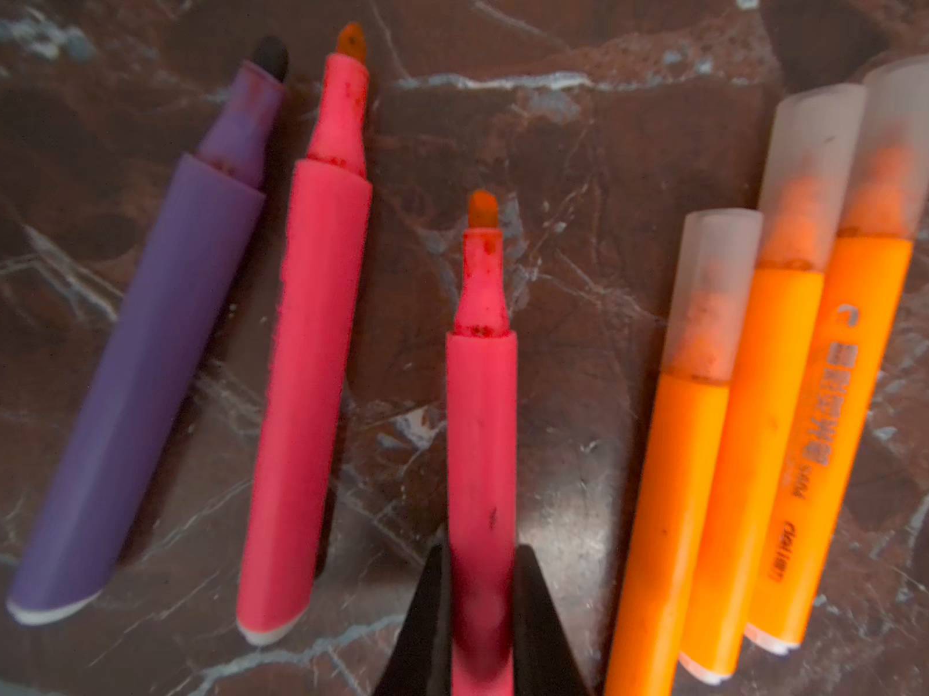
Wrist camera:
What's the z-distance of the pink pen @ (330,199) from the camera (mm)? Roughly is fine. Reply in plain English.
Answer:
The pink pen @ (330,199) sits about 76 mm away.
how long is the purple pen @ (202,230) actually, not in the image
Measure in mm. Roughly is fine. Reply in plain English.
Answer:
123 mm or so.
